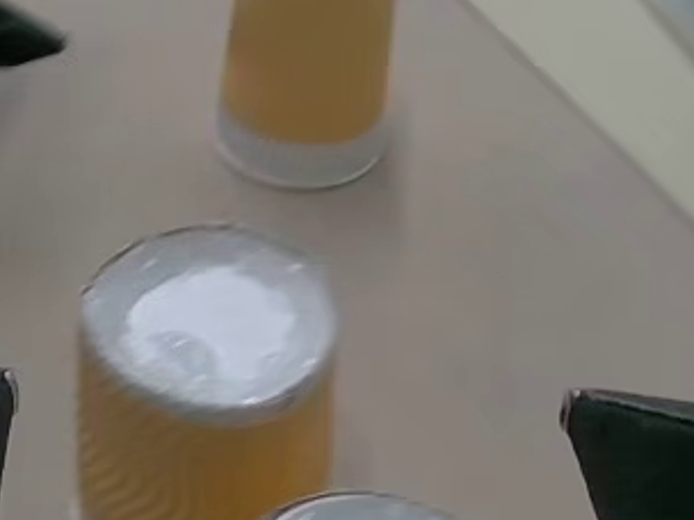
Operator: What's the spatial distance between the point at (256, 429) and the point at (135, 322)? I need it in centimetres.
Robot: 3.4 cm.
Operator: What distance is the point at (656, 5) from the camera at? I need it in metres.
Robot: 0.506 m.
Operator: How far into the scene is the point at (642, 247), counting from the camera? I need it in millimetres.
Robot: 370 mm.
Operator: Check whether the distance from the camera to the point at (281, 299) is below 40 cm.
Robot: Yes.
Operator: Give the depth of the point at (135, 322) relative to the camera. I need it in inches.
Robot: 7.2 in.
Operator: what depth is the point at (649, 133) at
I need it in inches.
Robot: 16.9 in.
